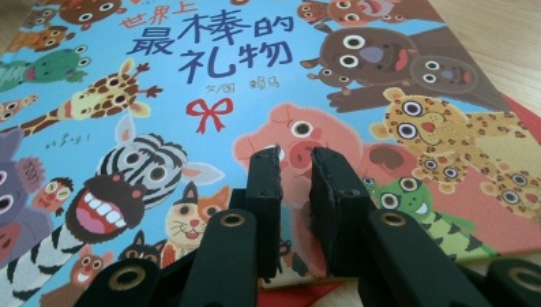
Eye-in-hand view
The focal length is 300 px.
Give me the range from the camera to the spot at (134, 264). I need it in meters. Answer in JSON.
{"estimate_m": 0.054}
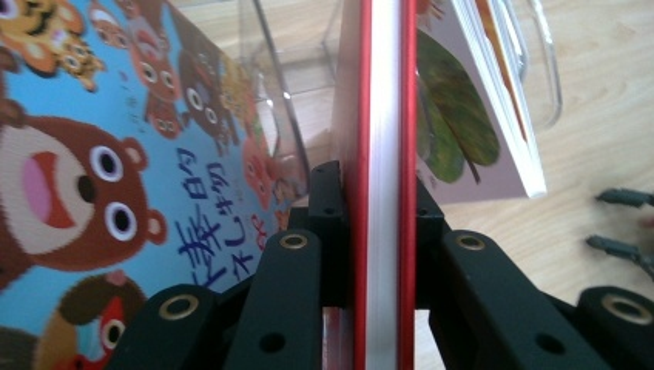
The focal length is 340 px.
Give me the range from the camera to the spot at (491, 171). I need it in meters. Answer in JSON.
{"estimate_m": 0.225}
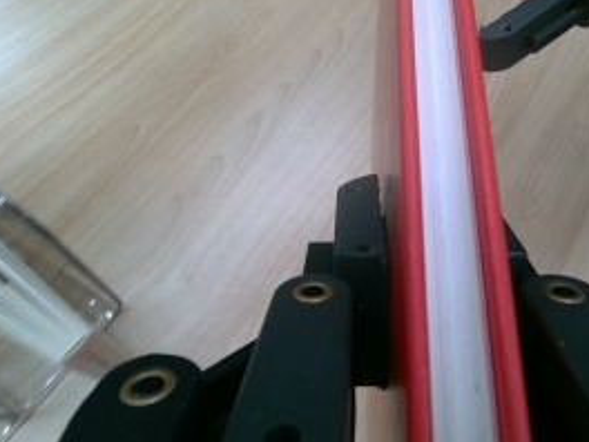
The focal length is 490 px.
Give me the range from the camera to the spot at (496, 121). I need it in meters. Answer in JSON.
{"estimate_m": 0.411}
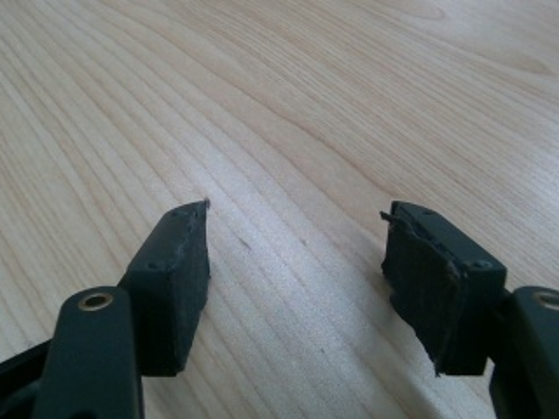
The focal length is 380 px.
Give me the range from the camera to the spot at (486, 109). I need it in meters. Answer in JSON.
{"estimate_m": 0.145}
